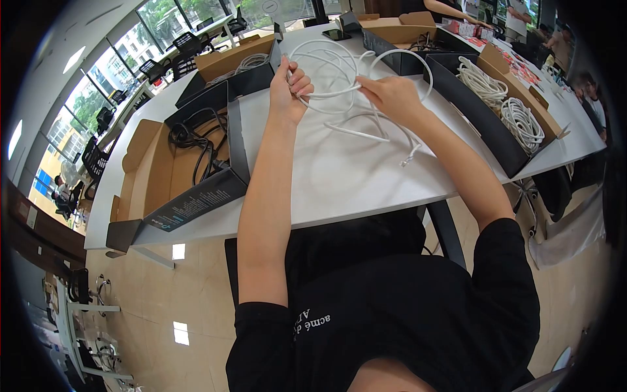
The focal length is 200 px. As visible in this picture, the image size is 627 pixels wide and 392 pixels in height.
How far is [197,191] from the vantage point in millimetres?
287

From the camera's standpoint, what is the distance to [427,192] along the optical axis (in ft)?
0.933

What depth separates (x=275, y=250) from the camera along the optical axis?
263 millimetres

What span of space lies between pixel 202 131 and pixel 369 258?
52.1 centimetres

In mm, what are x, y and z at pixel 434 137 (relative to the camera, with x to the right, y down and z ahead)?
(190, -98, 261)

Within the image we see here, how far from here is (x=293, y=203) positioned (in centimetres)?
32.4

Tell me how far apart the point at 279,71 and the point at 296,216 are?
0.231m

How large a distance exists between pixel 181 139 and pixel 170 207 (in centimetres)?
27.6

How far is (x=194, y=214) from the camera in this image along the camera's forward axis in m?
0.340

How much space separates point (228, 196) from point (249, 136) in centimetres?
16.4

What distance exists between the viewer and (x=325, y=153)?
1.145ft

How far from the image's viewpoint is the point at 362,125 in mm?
364

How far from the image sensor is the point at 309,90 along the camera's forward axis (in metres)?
0.285

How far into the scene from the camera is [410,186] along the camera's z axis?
0.962 ft

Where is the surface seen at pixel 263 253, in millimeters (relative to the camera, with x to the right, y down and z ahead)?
(-67, 70, 255)

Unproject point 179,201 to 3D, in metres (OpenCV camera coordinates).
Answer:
(-0.230, 0.002, 0.289)

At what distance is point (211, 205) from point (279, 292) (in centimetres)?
19.9
